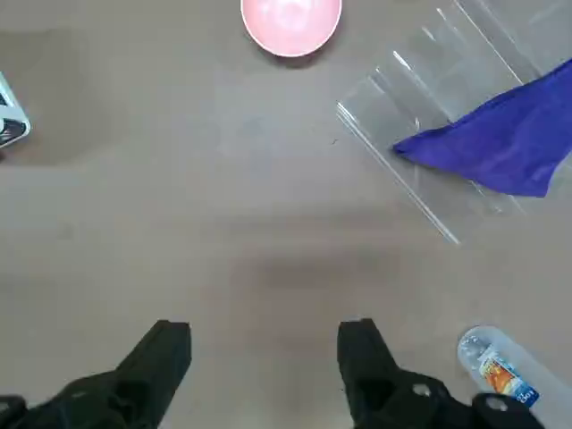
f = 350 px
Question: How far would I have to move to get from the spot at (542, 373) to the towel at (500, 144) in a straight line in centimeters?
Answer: Around 32.5 centimeters.

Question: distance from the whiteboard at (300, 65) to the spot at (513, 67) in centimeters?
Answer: No whiteboard in view, so I can't say.

